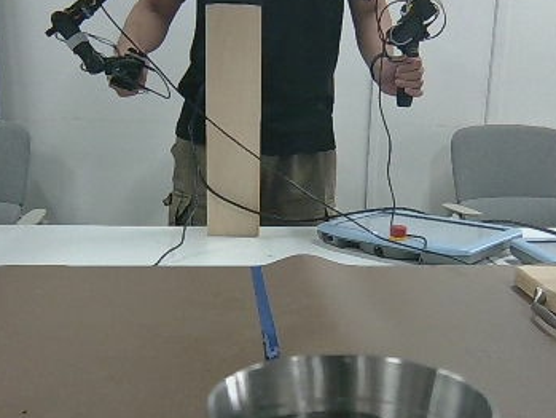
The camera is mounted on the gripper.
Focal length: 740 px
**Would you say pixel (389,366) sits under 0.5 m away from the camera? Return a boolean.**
True

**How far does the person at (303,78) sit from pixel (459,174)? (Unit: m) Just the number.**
1.06

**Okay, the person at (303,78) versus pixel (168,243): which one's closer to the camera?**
pixel (168,243)

